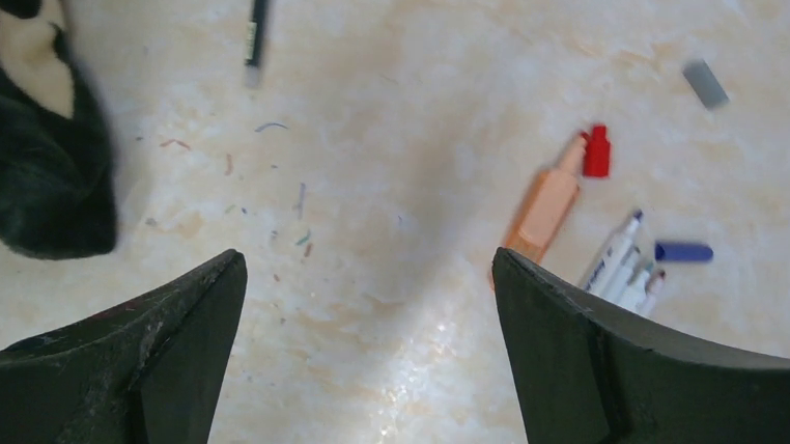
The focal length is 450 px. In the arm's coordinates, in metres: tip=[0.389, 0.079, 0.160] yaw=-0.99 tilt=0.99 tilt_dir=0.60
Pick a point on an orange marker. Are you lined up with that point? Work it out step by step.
Orange marker: at (554, 192)
Going straight down, the gripper lands at: (379, 255)
Offset right in the picture ≈ 0.109 m
Offset up in the picture ≈ 0.040 m
Picture right, in the arm's axes = (cos(yaw), sin(yaw)) = (cos(-0.99), sin(-0.99)) = (0.549, -0.836)
Picture up, in the arm's axes = (-sin(yaw), cos(yaw)) = (0.836, 0.549)
Move = offset right * picture right + offset up * picture up = 0.109 * (0.549, -0.836) + 0.040 * (0.836, 0.549) = (0.093, -0.069) m
Target = tip + move = (0.389, 0.079) + (0.093, -0.069) = (0.482, 0.010) m
Length of the move = sqrt(0.093^2 + (-0.069)^2) = 0.116 m
Lined up (within 0.02 m)? 0.116 >= 0.02, so no
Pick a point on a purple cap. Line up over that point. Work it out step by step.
Purple cap: at (673, 251)
Going straight down, the gripper lands at: (379, 255)
Offset right in the picture ≈ 0.183 m
Offset up in the picture ≈ 0.003 m
Picture right, in the arm's axes = (cos(yaw), sin(yaw)) = (cos(-0.99), sin(-0.99)) = (0.549, -0.836)
Picture up, in the arm's axes = (-sin(yaw), cos(yaw)) = (0.836, 0.549)
Move = offset right * picture right + offset up * picture up = 0.183 * (0.549, -0.836) + 0.003 * (0.836, 0.549) = (0.103, -0.151) m
Target = tip + move = (0.389, 0.079) + (0.103, -0.151) = (0.492, -0.072) m
Length of the move = sqrt(0.103^2 + (-0.151)^2) = 0.183 m
Lined up to begin with (within 0.02 m)? 0.183 >= 0.02, so no
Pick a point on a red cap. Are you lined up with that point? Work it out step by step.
Red cap: at (596, 159)
Going straight down, the gripper lands at: (379, 255)
Offset right in the picture ≈ 0.137 m
Offset up in the picture ≈ 0.061 m
Picture right, in the arm's axes = (cos(yaw), sin(yaw)) = (cos(-0.99), sin(-0.99)) = (0.549, -0.836)
Picture up, in the arm's axes = (-sin(yaw), cos(yaw)) = (0.836, 0.549)
Move = offset right * picture right + offset up * picture up = 0.137 * (0.549, -0.836) + 0.061 * (0.836, 0.549) = (0.126, -0.081) m
Target = tip + move = (0.389, 0.079) + (0.126, -0.081) = (0.515, -0.002) m
Length of the move = sqrt(0.126^2 + (-0.081)^2) = 0.150 m
Lined up (within 0.02 m)? 0.150 >= 0.02, so no
